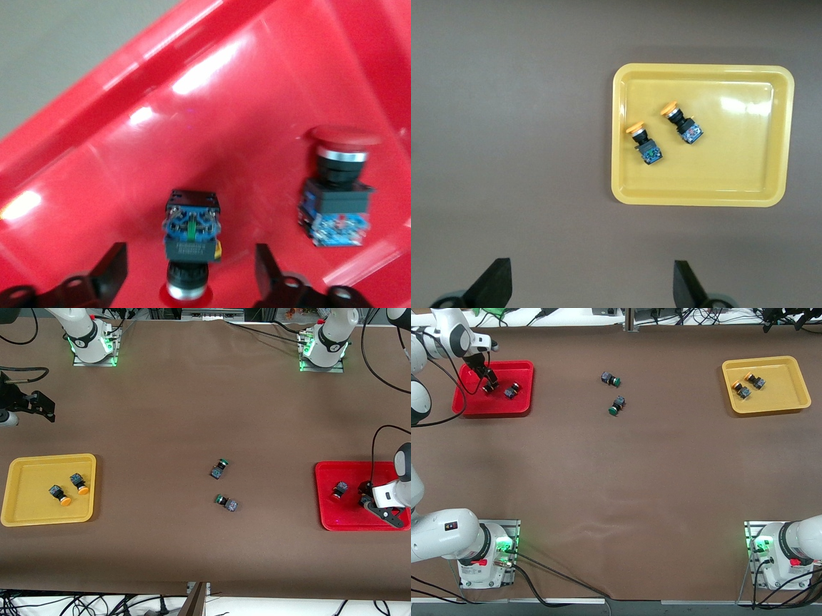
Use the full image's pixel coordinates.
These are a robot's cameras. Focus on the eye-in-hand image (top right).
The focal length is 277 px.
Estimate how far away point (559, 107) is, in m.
0.54
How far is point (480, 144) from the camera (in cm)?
55.5
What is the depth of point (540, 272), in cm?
58.3
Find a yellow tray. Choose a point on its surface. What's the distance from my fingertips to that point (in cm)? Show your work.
Where the fingertips would meet: pixel (595, 266), depth ≈ 16.4 cm
Yellow tray: pixel (754, 186), depth ≈ 55.6 cm
Forward = object depth − fingertip depth = 55.6 − 16.4 = 39.2 cm
Right of the fingertips ≈ 29.7 cm
Down from the fingertips ≈ -1.8 cm
Total distance = √(forward² + right² + down²) = √(39.2² + 29.7² + (-1.8)²) = 49.2 cm
